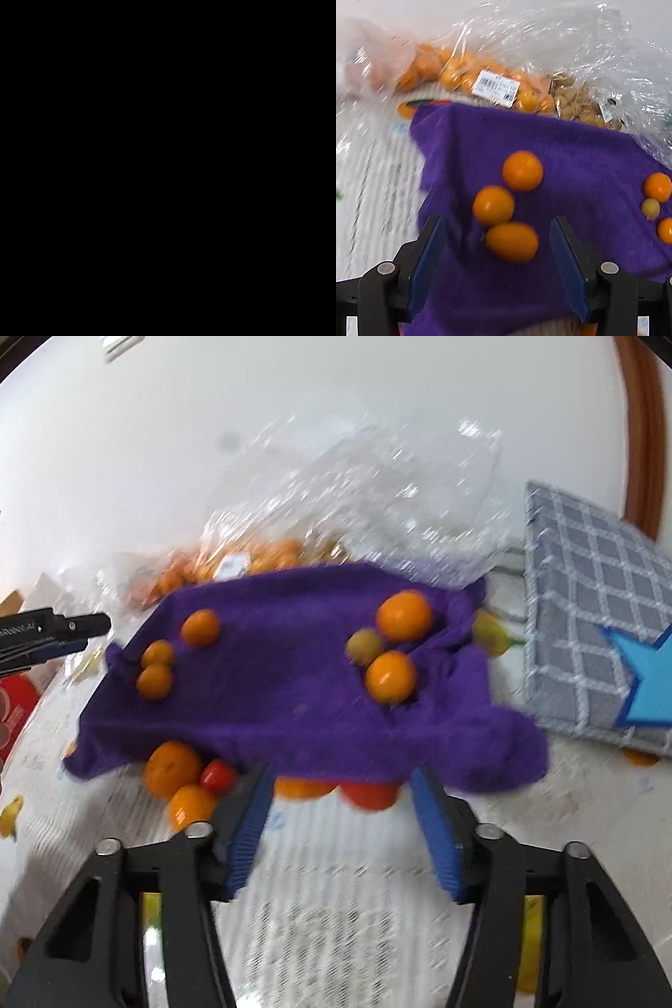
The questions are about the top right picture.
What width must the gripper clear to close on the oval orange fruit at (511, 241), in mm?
Probably around 43mm.
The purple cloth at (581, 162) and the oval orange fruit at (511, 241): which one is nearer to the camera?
The oval orange fruit is closer.
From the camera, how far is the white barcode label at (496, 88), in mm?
Around 319mm.
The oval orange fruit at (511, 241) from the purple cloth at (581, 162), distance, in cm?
16.4cm or so.
